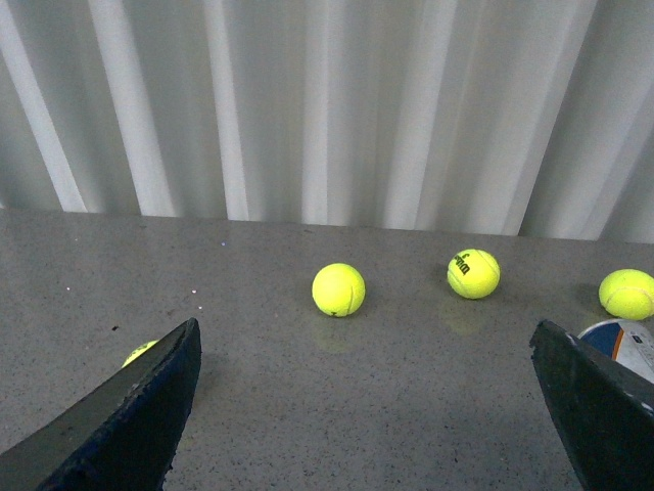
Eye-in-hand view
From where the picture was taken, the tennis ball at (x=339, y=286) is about 50 cm away.
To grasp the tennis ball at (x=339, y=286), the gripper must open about 7 cm.
